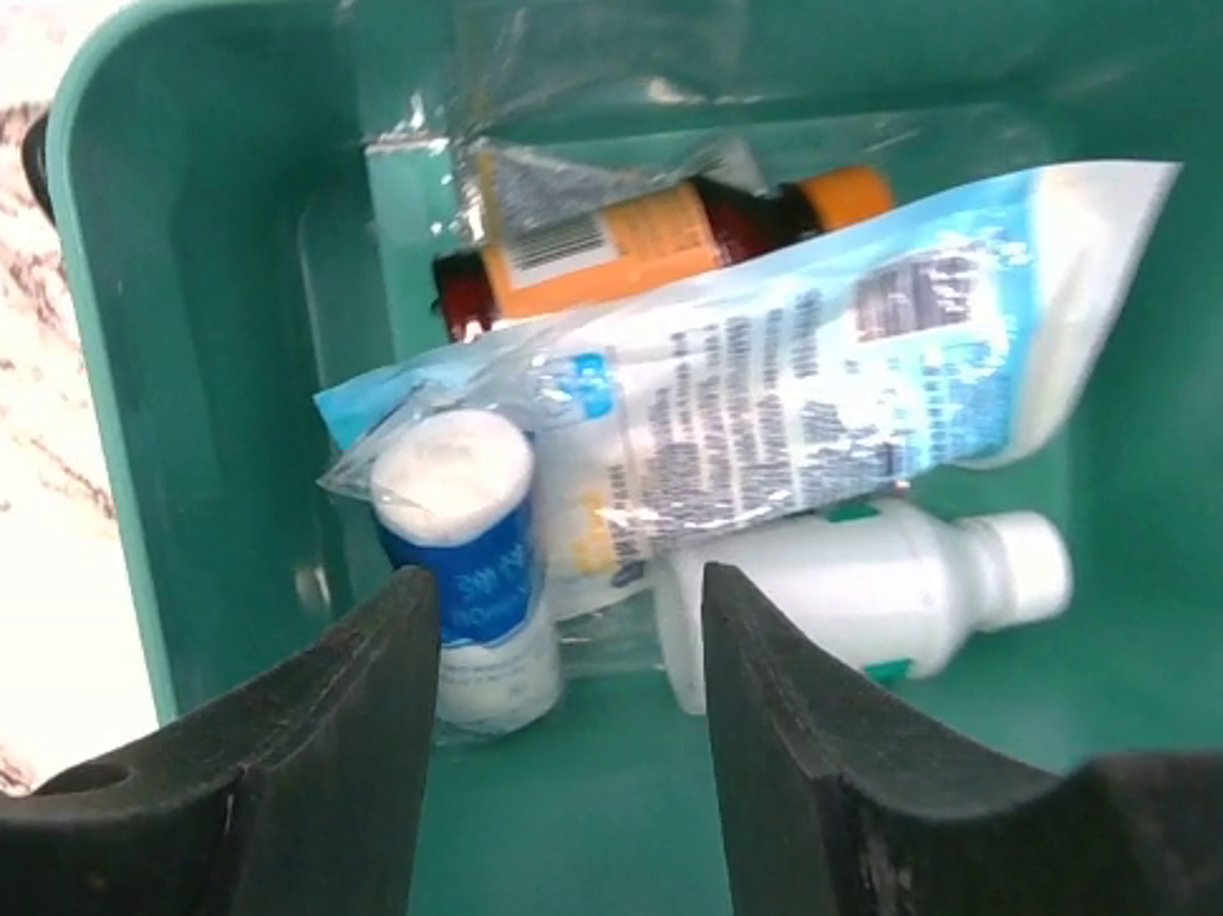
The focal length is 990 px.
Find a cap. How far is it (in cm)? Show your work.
Pixel: (851, 195)
Edges: (813, 207), (887, 182)
Size in the image = √((887 − 813)² + (207 − 182)²) = 78 px
Actual size ≈ 1.8 cm
Depth = focal length × actual size / size in the image = 990 × 1.8 / 78 = 22.8 cm
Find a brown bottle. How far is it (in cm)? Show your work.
Pixel: (639, 246)
Edges: (440, 301), (876, 174)
Size in the image = √((876 − 440)² + (301 − 174)²) = 454 px
Actual size ≈ 9.9 cm
Depth = focal length × actual size / size in the image = 990 × 9.9 / 454 = 21.6 cm
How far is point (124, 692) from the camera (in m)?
0.264
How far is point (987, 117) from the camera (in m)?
0.262
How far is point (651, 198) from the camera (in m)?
0.213
